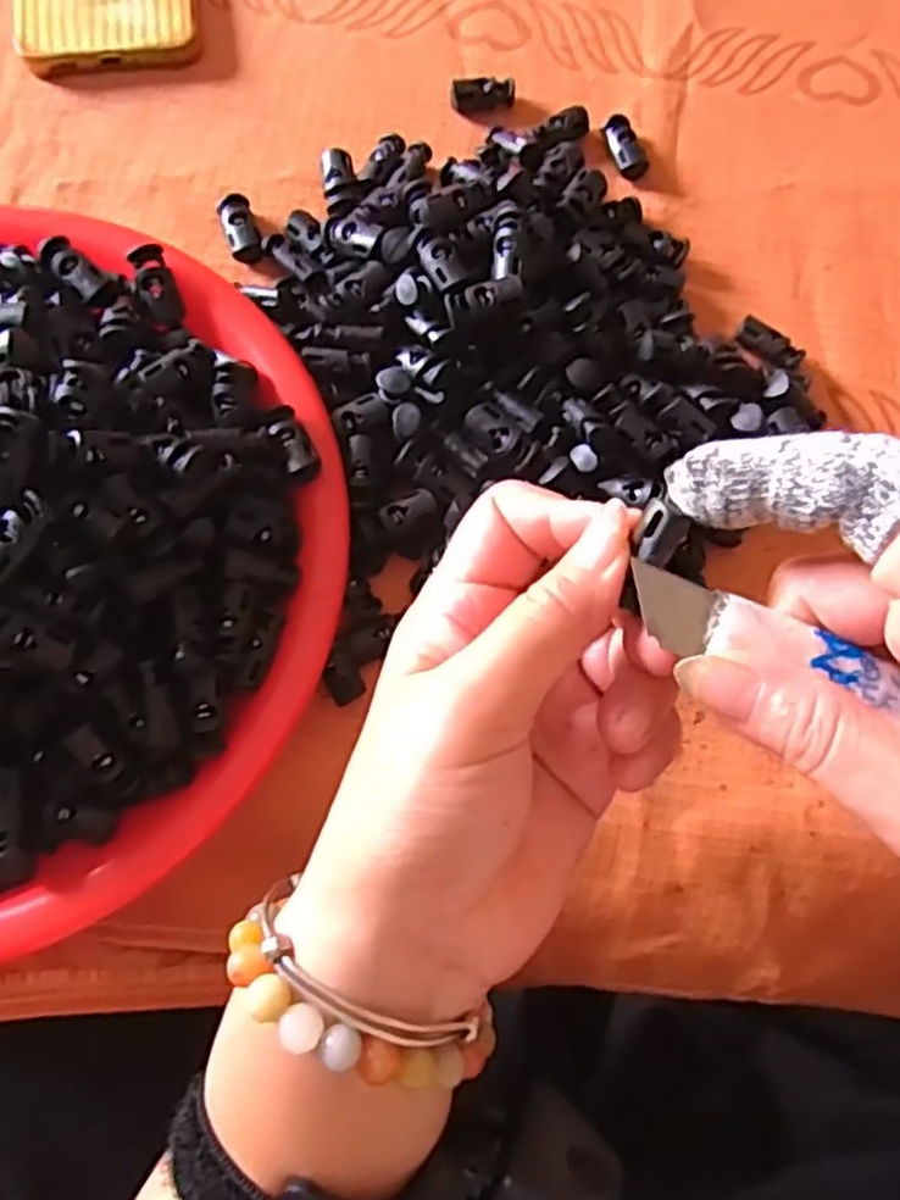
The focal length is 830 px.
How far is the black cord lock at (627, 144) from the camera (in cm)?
35.5
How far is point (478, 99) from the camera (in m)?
0.354
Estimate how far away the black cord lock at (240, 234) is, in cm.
33.5
